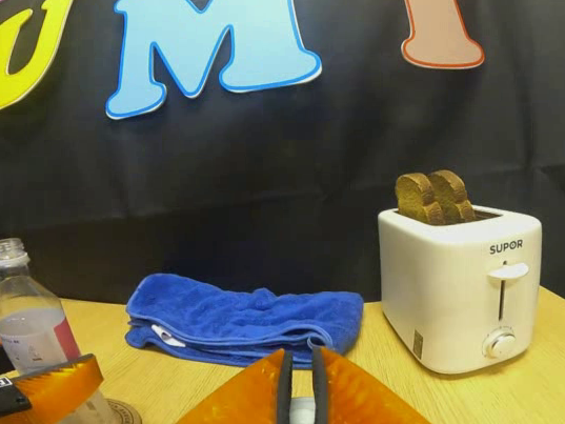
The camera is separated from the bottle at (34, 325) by 16.4cm.
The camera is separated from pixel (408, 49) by 43.9cm.
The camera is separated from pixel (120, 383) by 29.0cm.
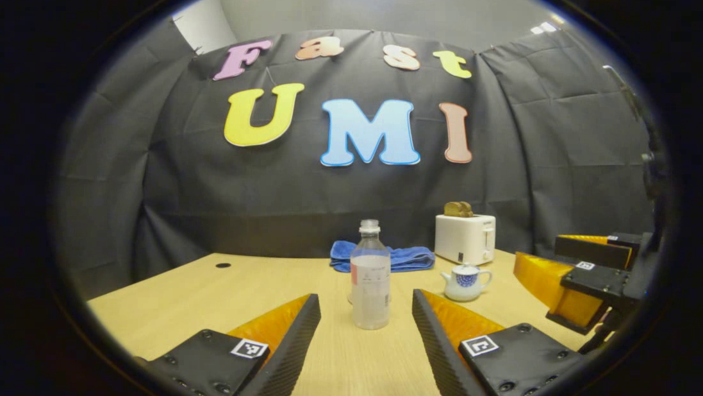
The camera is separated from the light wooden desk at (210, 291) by 38.7cm.
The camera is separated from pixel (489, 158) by 76.3cm.
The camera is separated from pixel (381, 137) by 74.1cm.
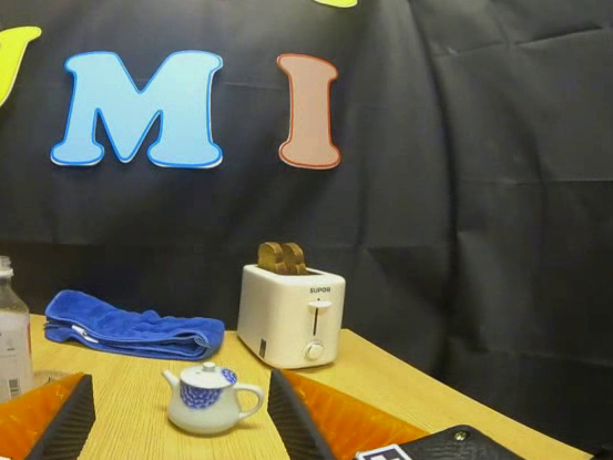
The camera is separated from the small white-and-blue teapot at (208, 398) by 30.0cm.
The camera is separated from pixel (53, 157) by 53.3cm.
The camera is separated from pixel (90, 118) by 56.2cm.
